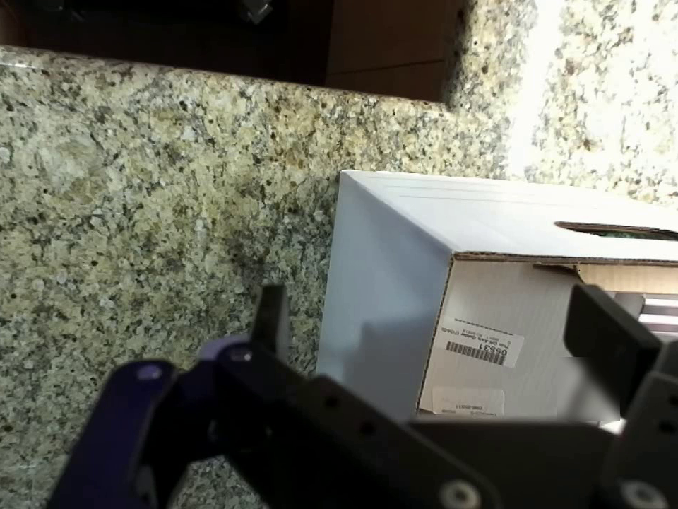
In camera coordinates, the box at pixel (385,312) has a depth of 35.6 cm.
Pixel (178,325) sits 50.7 cm from the camera.
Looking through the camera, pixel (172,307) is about 50.2 cm away.
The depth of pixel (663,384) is 9.7 cm.
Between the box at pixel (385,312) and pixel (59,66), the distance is 33.2 cm.
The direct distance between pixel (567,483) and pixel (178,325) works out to 46.9 cm.
